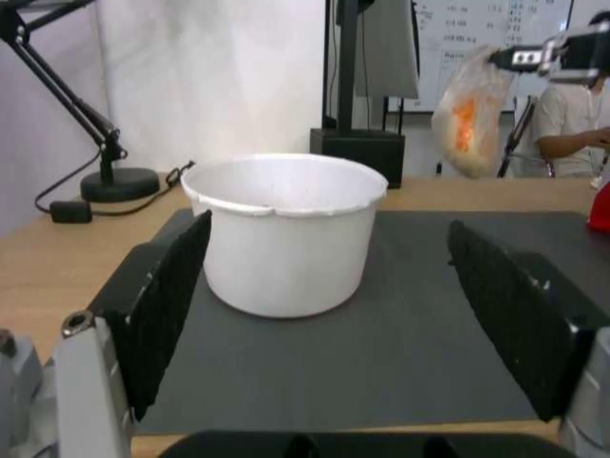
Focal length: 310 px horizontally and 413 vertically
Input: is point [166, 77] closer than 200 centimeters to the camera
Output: Yep
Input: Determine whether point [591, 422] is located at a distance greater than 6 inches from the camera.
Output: Nope
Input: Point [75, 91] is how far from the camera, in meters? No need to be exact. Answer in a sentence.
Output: From the viewpoint of this photo, point [75, 91] is 0.71 meters away.
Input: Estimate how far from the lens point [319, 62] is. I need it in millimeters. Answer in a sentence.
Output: The depth of point [319, 62] is 760 millimeters.
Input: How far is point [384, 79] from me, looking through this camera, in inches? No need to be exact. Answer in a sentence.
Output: From the viewpoint of this photo, point [384, 79] is 73 inches away.
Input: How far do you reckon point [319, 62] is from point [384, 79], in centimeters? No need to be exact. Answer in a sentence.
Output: The straight-line distance between point [319, 62] and point [384, 79] is 124 centimeters.
